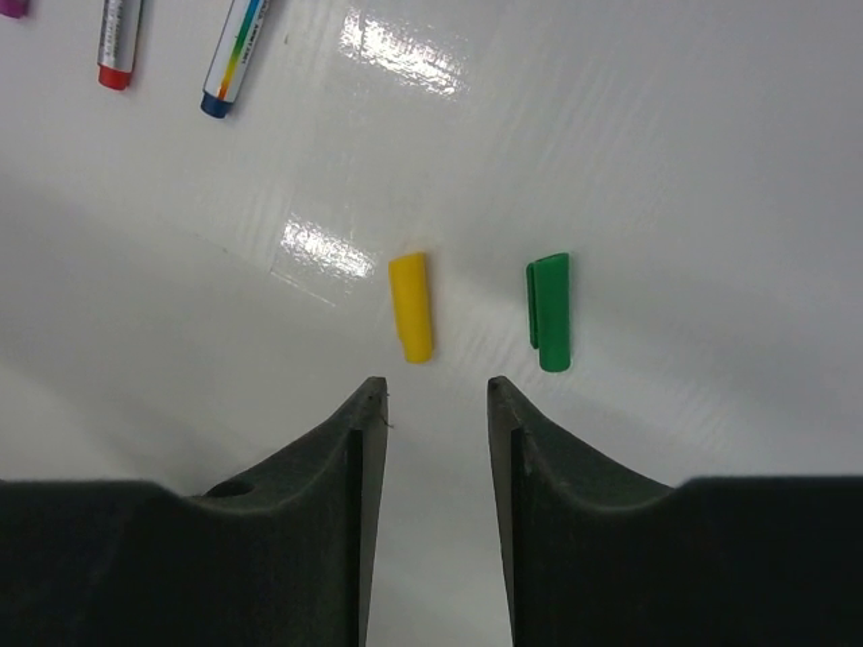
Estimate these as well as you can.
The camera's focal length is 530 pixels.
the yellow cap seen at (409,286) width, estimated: 0.5 in
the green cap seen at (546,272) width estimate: 0.5 in
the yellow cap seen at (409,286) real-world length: 1.6 in
